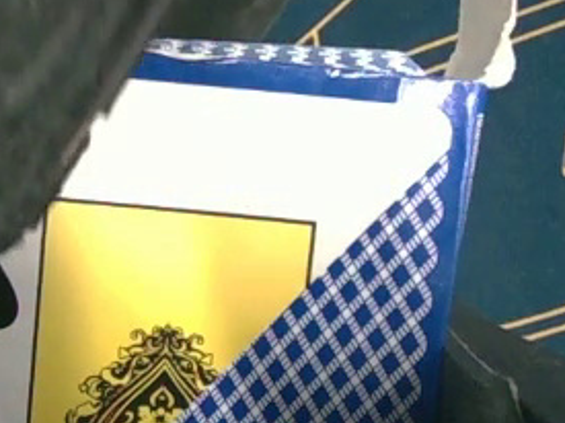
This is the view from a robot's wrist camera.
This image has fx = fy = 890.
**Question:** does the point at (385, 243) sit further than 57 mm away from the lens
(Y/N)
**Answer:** Y

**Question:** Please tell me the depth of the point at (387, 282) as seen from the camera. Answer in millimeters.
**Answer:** 104 mm

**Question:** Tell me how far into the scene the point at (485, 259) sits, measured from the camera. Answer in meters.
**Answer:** 0.262 m

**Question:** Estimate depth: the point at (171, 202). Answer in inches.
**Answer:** 4.0 in

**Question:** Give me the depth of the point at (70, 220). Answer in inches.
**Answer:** 3.9 in

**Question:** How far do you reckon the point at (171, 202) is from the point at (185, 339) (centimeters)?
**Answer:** 1.6 cm

